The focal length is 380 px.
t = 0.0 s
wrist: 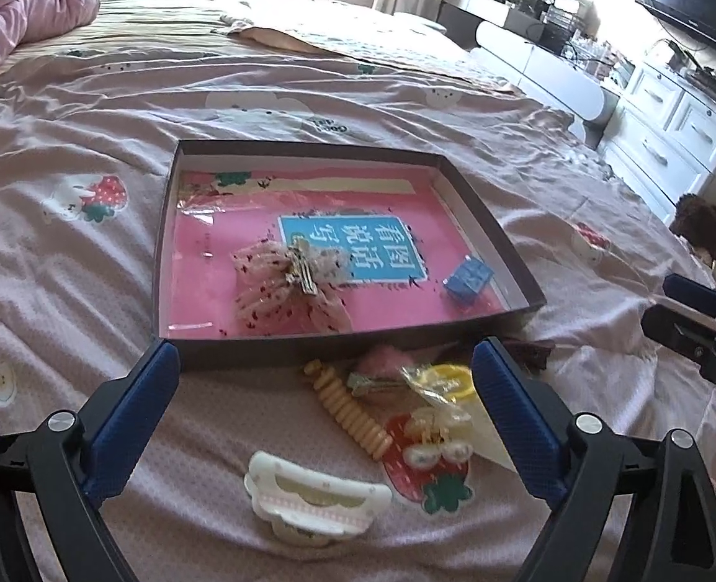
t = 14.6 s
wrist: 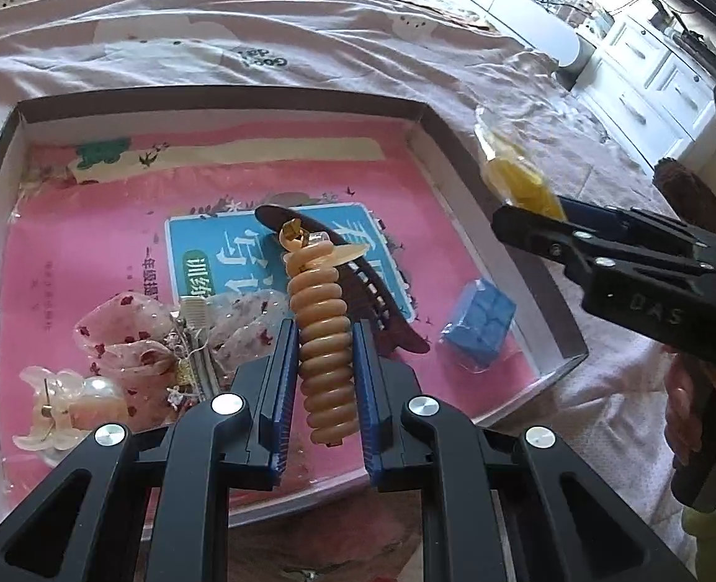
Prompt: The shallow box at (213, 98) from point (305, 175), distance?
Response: Roughly 3.1 inches.

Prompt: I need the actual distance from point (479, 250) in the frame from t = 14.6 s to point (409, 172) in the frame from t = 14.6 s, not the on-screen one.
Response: Straight line: 3.2 inches.

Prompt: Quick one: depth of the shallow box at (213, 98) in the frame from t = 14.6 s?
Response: Roughly 8.1 inches.

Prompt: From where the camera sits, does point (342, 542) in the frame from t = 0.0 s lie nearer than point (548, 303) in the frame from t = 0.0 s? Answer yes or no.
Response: yes

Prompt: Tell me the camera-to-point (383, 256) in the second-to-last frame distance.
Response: About 13.2 inches.

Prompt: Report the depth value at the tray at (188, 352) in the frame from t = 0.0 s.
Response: Depth: 8.1 inches.

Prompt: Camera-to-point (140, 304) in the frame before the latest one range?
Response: Approximately 9.3 inches.

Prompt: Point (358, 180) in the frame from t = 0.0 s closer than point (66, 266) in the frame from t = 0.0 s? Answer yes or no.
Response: no

